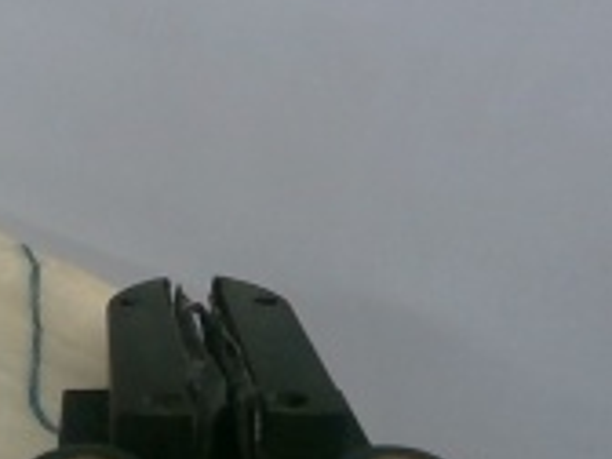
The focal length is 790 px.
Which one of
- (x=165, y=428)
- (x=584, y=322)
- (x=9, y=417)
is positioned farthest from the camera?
(x=584, y=322)

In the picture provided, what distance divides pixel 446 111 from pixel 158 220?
0.196ft

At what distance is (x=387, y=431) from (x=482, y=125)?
0.211 ft

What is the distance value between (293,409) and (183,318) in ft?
0.09

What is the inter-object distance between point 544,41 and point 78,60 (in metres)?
0.09

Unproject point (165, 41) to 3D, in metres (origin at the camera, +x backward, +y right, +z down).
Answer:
(-0.165, -0.029, -0.039)

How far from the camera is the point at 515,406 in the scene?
13.6 cm

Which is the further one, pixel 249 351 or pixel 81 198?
pixel 81 198

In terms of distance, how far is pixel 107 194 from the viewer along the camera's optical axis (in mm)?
144

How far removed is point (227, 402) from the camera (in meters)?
0.09

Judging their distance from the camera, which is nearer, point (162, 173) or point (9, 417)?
point (9, 417)

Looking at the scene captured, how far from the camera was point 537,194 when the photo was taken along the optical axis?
15.7cm

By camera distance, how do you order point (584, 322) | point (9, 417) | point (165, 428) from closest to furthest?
point (165, 428) → point (9, 417) → point (584, 322)

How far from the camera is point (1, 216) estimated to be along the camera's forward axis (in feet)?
0.46

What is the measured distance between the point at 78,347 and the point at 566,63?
0.370ft

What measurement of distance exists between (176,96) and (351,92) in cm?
3.4

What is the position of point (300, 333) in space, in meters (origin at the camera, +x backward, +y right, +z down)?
(-0.092, -0.001, 0.012)

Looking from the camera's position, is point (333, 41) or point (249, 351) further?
point (333, 41)

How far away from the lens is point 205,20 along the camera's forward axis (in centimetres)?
16.8

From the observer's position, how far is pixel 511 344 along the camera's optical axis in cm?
14.2

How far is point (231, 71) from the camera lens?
16.3 cm

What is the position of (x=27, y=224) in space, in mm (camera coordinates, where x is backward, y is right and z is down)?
(-139, -51, -1)

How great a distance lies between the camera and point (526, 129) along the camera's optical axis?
16.4cm
